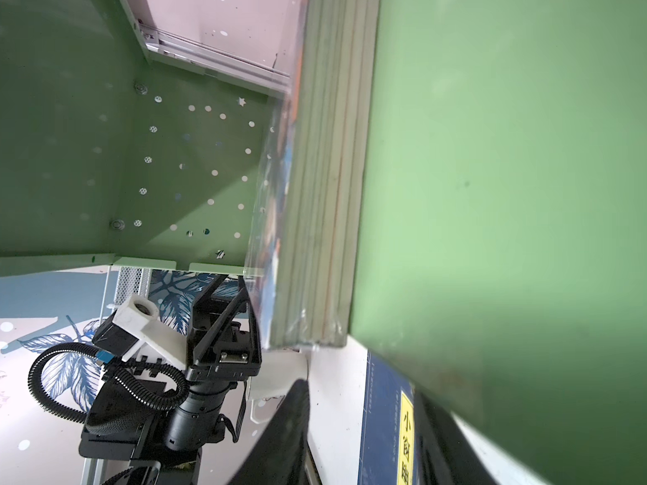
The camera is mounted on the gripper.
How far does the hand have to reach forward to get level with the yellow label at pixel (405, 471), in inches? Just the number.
2.3

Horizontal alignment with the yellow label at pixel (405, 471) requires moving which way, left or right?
right

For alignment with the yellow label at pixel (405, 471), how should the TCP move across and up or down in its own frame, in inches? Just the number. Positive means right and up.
[1.5, -7.0]

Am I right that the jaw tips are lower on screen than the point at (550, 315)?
yes

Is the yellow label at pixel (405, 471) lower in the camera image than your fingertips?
yes

